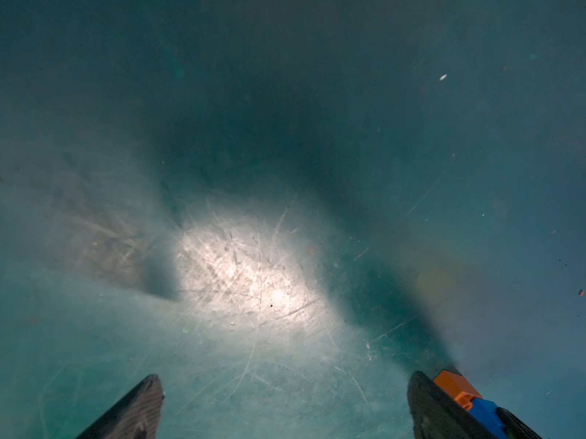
Q1. Any idea how far the orange brick seen at x=456, y=388 is from the spot at x=211, y=139?
(1) 0.235m
(2) 0.168m
A1. 1

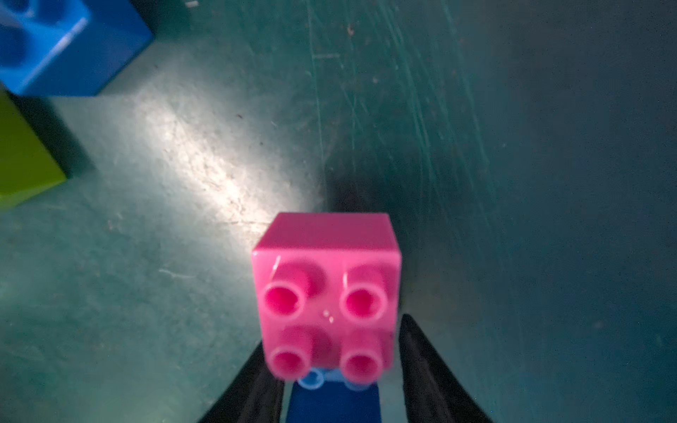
Q2. Any idea how far the spot at x=95, y=269 is from the spot at x=120, y=336?
(1) 0.102m
(2) 0.059m
(3) 0.177m
(4) 0.034m
A2. 4

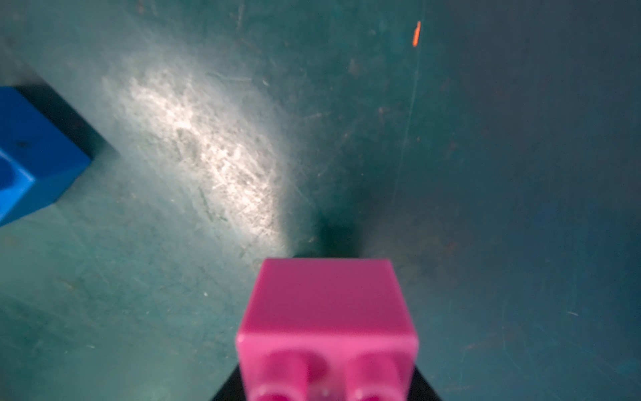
Q3. Any idea how far the spot at x=508, y=187 is from the spot at x=186, y=13?
(1) 0.079m
(2) 0.132m
(3) 0.219m
A3. 2

